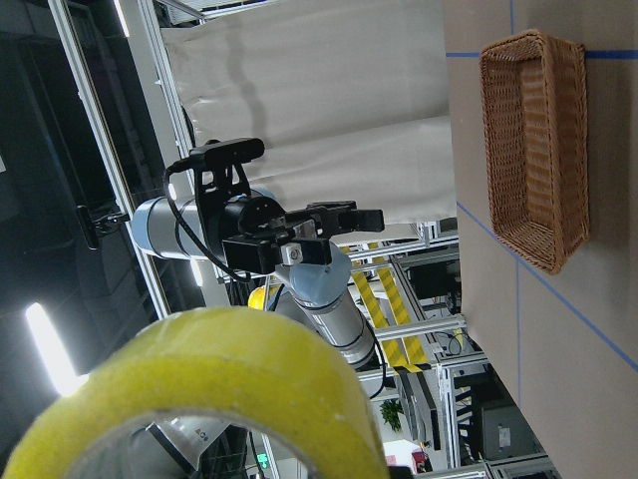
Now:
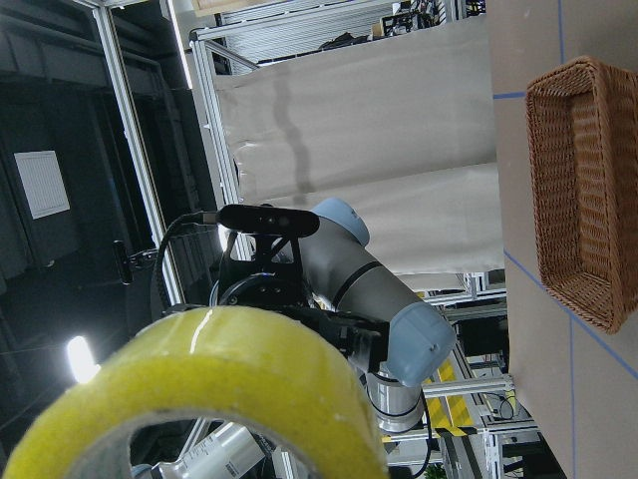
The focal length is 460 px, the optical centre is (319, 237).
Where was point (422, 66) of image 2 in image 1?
[375, 19]
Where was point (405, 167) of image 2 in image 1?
[360, 121]
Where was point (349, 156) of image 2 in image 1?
[305, 111]
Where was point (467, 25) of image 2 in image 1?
out of view
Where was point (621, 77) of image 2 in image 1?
[565, 48]
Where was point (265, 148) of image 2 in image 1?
[220, 104]
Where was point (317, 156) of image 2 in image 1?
[273, 112]
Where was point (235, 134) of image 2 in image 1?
[189, 90]
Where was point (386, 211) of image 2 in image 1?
[343, 165]
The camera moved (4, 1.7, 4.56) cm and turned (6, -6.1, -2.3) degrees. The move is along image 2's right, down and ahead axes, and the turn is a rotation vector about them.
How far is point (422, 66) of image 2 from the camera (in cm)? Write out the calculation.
In image 1: (375, 19)
Lens distortion: small
Corrected for the turn = (375, 19) rotated by (-6, 6.1, 2.3) degrees = (430, 75)
Shift in y = 75 − 66 = 9 px, too small to triangulate
Estimated depth ≈ 164.5 cm
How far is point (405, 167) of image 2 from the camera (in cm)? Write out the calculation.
In image 1: (360, 121)
Lens distortion: small
Corrected for the turn = (360, 121) rotated by (-6, 6.1, 2.3) degrees = (412, 172)
Shift in x = 412 − 405 = 7 px, too small to triangulate
Estimated depth ≈ 173.9 cm
